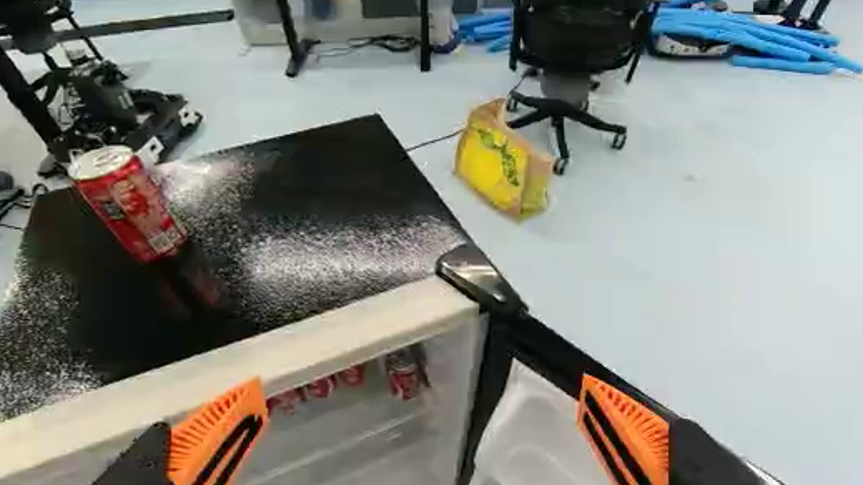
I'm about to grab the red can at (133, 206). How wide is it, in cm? 6
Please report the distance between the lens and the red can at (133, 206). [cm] 37
